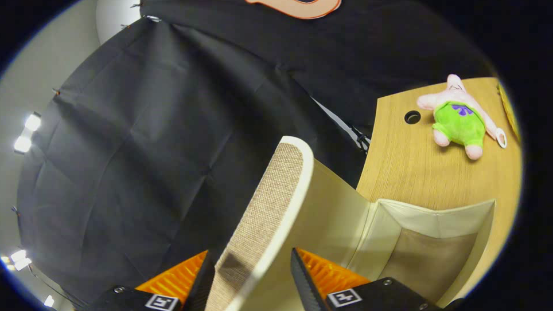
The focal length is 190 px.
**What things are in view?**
Plush toy, open fabric bin, wooden table, black cloth, lights, gripper fingers

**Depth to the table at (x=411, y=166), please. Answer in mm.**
408 mm

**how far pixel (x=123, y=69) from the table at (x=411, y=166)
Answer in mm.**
1229 mm

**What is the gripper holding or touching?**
It doesn't seem to be holding anything; the bin's raised flap is between its fingers

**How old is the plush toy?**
I can't tell the toy's age from a photo.

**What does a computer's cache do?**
It keeps frequently used data close at hand so it can be accessed faster.

